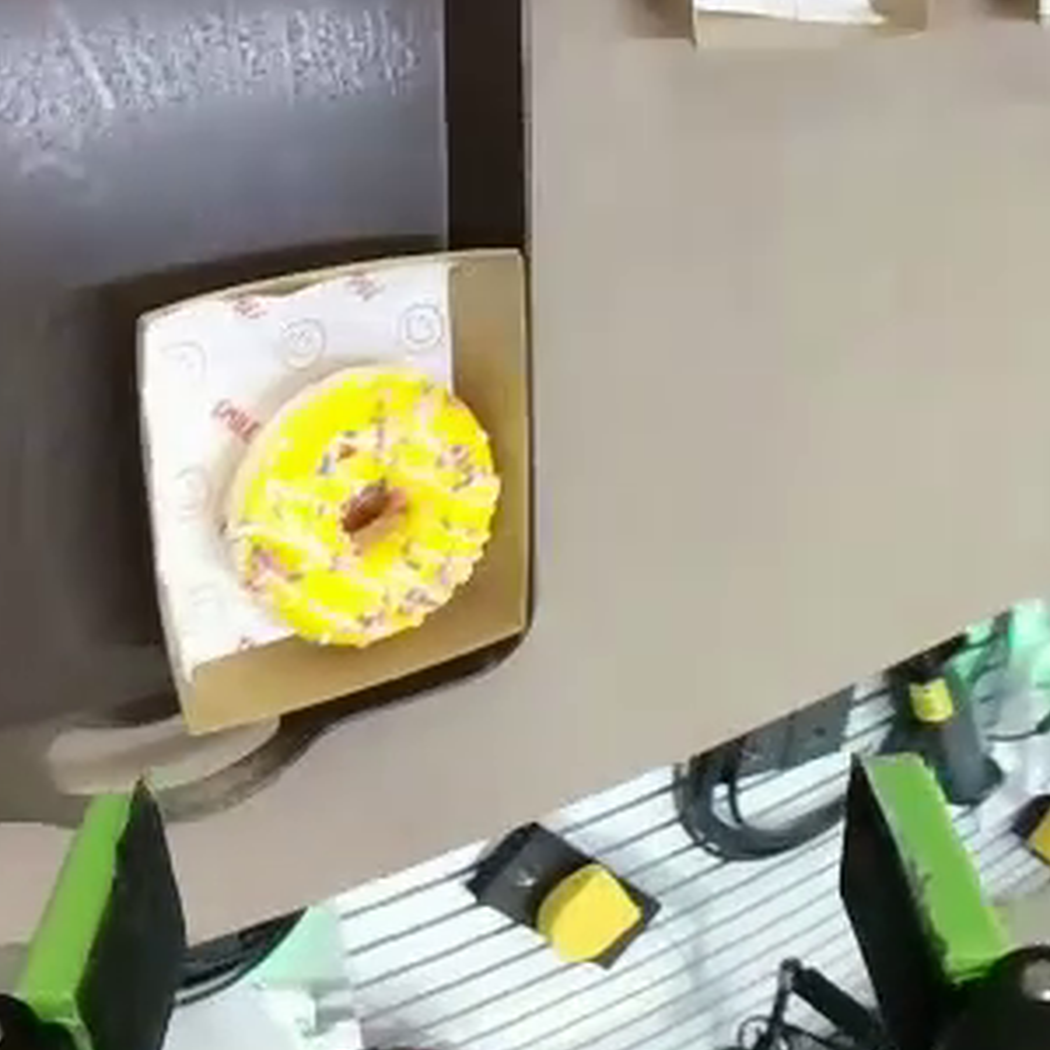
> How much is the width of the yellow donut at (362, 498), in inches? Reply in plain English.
A gripper closing on the yellow donut at (362, 498) needs an opening of about 3.7 in.
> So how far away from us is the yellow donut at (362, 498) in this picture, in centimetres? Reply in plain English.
From where the picture was taken, the yellow donut at (362, 498) is about 40.8 cm away.
